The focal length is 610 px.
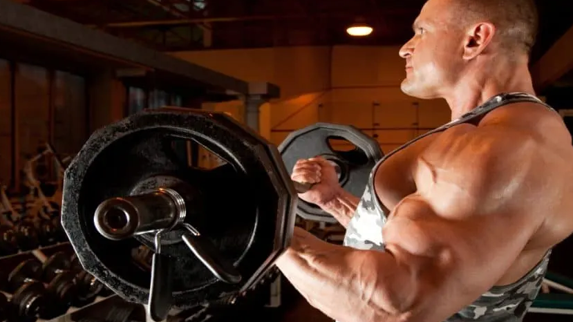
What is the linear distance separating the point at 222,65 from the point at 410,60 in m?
9.51

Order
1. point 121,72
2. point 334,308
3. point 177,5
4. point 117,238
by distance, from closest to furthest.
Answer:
point 117,238, point 334,308, point 121,72, point 177,5

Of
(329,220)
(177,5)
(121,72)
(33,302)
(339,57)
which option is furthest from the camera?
(339,57)

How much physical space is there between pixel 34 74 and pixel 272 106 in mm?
4177

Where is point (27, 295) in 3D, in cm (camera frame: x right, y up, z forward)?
(-111, -58, 260)

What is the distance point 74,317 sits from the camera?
2.95m

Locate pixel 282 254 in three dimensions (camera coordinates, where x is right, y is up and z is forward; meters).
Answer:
(0.00, -0.11, 0.72)

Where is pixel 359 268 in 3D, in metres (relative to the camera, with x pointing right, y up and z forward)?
(0.08, -0.12, 0.69)

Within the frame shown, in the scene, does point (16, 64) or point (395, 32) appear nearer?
point (16, 64)

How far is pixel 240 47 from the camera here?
10.4 meters

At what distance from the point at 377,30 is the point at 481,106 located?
8.77 meters

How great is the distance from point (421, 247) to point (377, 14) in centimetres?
768

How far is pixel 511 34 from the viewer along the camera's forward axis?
3.00 ft

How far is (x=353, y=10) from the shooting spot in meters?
7.94

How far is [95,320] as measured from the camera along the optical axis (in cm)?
285

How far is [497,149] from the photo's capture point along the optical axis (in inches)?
28.2

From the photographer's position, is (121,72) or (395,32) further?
(395,32)

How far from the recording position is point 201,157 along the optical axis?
23.7 ft

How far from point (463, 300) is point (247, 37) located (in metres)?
9.77

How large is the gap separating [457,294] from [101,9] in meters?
8.03

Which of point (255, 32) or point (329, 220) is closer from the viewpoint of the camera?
point (329, 220)

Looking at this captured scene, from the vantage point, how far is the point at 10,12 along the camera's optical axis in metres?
2.93

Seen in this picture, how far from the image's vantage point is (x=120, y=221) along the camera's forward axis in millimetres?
575
